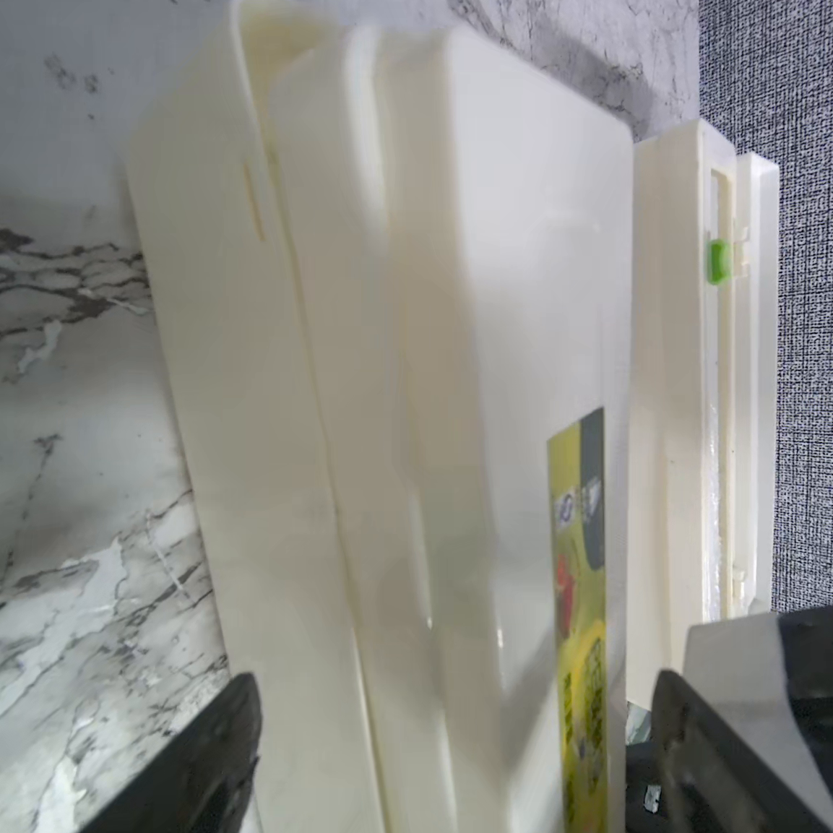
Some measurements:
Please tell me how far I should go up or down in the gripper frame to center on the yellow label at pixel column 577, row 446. up: 3.6 cm
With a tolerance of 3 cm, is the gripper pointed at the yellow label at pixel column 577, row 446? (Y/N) N
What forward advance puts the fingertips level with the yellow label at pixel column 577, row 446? 2.9 cm
